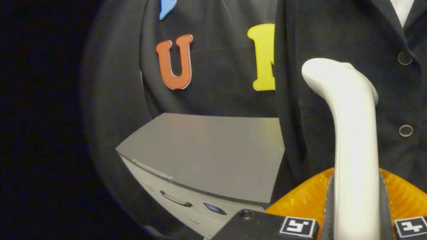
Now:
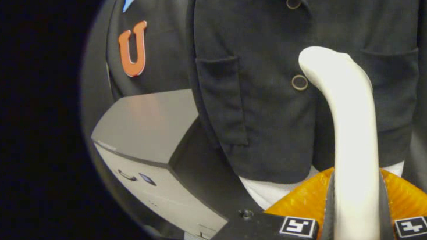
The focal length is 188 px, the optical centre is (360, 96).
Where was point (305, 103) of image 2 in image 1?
[407, 147]
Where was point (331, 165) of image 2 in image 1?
hidden
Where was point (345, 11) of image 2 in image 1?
out of view
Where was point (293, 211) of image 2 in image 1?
on the gripper
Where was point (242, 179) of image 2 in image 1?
hidden
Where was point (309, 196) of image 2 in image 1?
on the gripper
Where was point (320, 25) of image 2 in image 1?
out of view
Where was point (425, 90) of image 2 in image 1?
out of view
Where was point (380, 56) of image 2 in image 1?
out of view
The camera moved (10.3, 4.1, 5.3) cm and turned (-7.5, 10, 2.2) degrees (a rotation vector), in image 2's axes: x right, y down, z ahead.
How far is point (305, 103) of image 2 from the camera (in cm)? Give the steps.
In image 1: (407, 147)
Lens distortion: too large to triangulate
Depth by eye: about 25.2 cm
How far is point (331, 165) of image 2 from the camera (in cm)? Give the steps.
In image 1: hidden, so can't triangulate
Depth by eye: about 29.5 cm
